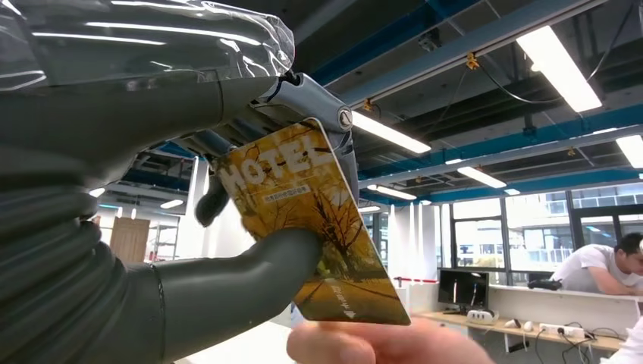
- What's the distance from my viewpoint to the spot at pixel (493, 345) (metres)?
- Approx. 2.23 metres
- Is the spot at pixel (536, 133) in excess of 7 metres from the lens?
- No
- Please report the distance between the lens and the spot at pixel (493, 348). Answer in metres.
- Approx. 2.23 metres
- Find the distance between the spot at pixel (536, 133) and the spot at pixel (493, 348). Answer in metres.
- Approx. 2.74 metres
